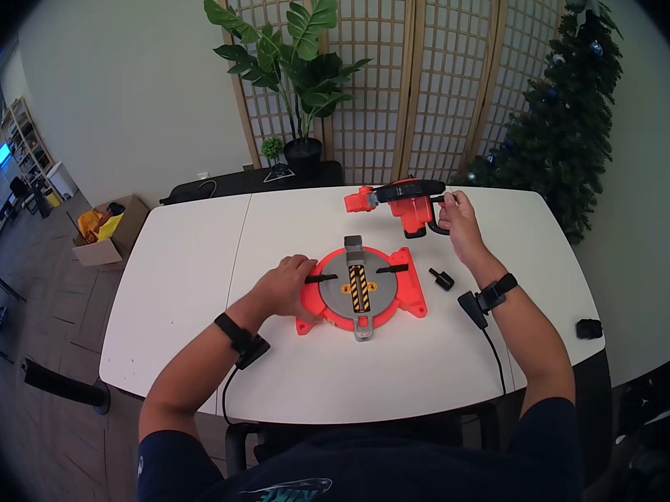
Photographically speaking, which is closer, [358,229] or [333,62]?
[358,229]

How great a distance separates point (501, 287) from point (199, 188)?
1.417 meters

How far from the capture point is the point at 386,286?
1.603 ft

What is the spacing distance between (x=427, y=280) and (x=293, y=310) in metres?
0.289

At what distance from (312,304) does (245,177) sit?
1115 mm

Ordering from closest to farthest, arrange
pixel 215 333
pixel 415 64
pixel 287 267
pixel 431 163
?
pixel 215 333, pixel 287 267, pixel 415 64, pixel 431 163

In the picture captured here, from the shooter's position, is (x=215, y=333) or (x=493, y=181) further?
(x=493, y=181)

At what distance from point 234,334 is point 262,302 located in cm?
6.9

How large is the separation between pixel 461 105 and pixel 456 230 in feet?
3.475

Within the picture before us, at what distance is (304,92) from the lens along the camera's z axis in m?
0.868

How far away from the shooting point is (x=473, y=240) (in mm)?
370

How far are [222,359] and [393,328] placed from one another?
1.055 ft

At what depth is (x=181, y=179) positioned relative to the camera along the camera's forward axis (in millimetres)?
1325

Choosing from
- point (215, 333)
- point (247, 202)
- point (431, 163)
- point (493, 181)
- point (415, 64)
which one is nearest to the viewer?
point (215, 333)

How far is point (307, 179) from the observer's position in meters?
1.224

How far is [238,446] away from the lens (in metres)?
0.383

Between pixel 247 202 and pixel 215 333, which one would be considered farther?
pixel 247 202

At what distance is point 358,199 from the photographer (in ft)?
1.682

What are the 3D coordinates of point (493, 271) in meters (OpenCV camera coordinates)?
(0.247, 0.031, 0.344)

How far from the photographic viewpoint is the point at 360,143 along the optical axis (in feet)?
4.082

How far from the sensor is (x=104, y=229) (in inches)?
46.68

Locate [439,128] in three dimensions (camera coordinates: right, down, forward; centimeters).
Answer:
(53.8, -64.0, 114.3)

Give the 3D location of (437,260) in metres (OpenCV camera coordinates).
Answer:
(0.231, 0.021, 0.549)
